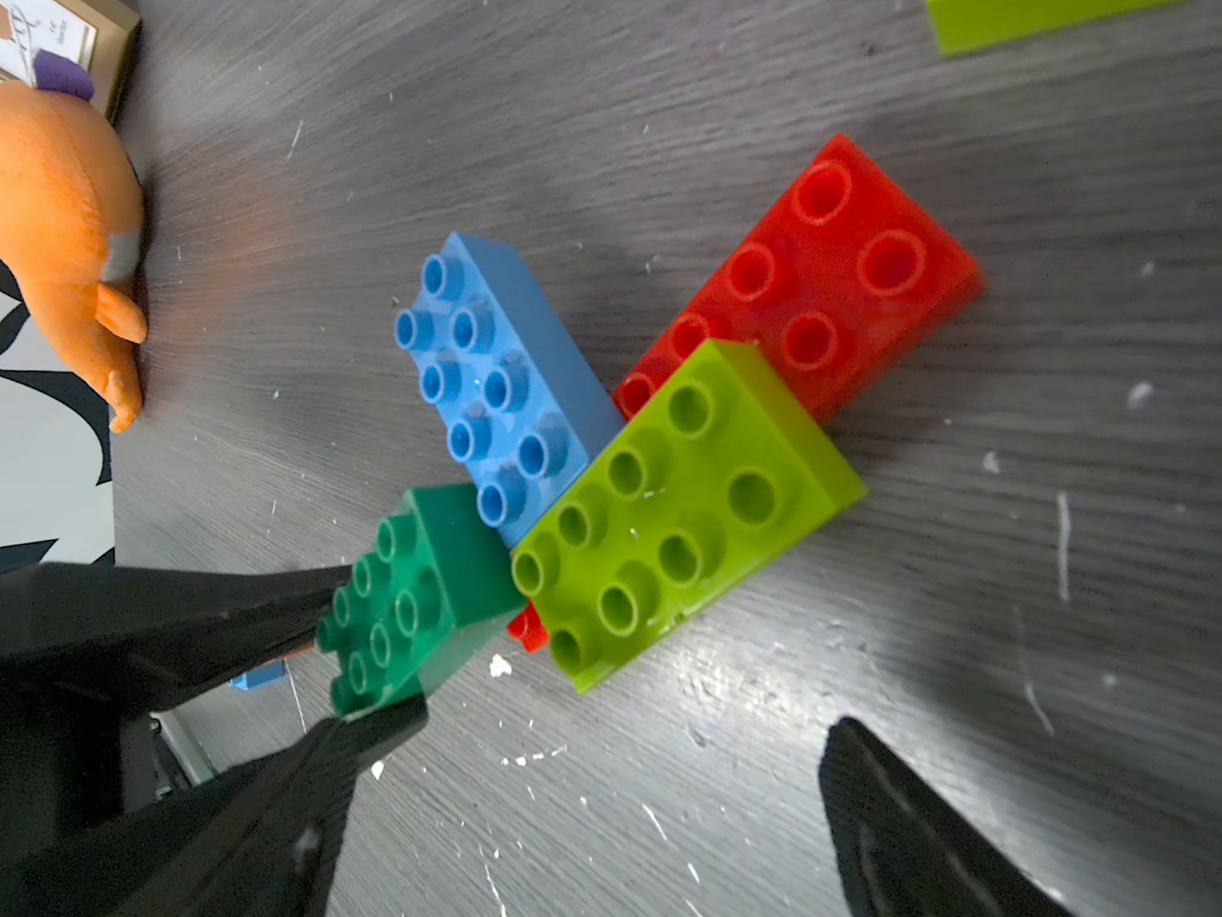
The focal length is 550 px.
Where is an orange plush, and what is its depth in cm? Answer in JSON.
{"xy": [49, 212], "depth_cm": 37.6}
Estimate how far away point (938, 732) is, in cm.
10.5
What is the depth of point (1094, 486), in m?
0.089
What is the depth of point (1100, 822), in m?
0.090
